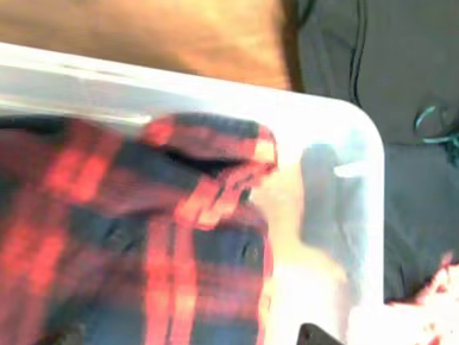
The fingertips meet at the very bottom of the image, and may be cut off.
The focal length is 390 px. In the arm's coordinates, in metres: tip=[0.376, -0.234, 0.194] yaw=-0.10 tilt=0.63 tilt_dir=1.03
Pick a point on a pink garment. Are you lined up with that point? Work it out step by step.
Pink garment: at (446, 342)
Going straight down, the gripper lands at: (117, 295)
Offset right in the image ≈ 0.296 m
Offset up in the image ≈ -0.056 m
Image right, in the arm's axes = (cos(yaw), sin(yaw)) = (cos(-0.10), sin(-0.10)) = (0.995, -0.100)
Image up, in the arm's axes = (-sin(yaw), cos(yaw)) = (0.100, 0.995)
Move = offset right × image right + offset up × image up = 0.296 × (0.995, -0.100) + (-0.056) × (0.100, 0.995) = (0.289, -0.085) m
Target = tip + move = (0.376, -0.234) + (0.289, -0.085) = (0.665, -0.319) m
Length of the move = √(0.289² + (-0.085)²) = 0.301 m
Lined up (within 0.02 m)? 0.301 ≥ 0.02, so no
